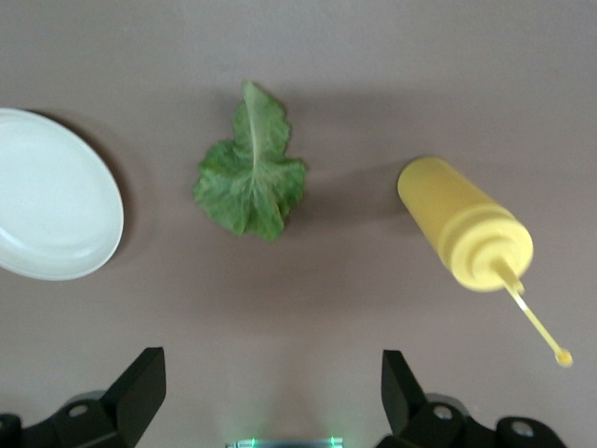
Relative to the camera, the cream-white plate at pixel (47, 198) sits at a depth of 423 mm.
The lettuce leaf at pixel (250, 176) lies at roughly 399 mm from the camera.
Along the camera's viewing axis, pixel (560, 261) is 467 mm out.
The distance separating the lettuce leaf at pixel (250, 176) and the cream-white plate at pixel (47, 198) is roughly 239 mm.
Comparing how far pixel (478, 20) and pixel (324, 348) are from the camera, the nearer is pixel (478, 20).
